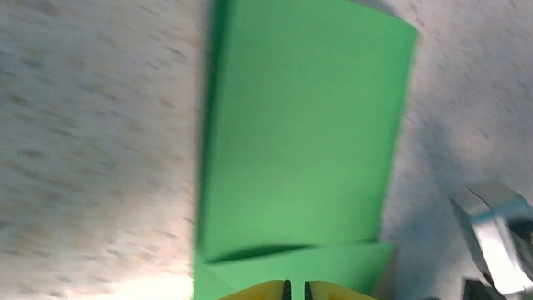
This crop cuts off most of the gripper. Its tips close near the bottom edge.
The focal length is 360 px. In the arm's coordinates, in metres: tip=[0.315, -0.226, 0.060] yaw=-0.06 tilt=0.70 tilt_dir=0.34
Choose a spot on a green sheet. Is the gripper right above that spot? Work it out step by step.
Green sheet: at (309, 83)
Going straight down, the gripper lands at: (215, 235)
Offset right in the picture ≈ 0.039 m
Offset up in the picture ≈ 0.055 m
Picture right, in the arm's axes = (cos(yaw), sin(yaw)) = (cos(-0.06), sin(-0.06)) = (0.998, -0.060)
Picture up, in the arm's axes = (-sin(yaw), cos(yaw)) = (0.060, 0.998)
Move = offset right × picture right + offset up × picture up = 0.039 × (0.998, -0.060) + 0.055 × (0.060, 0.998) = (0.042, 0.053) m
Target = tip + move = (0.315, -0.226) + (0.042, 0.053) = (0.357, -0.173) m
Distance to move = √(0.042² + 0.053²) = 0.068 m
Lined up (within 0.02 m)? 0.068 ≥ 0.02, so no
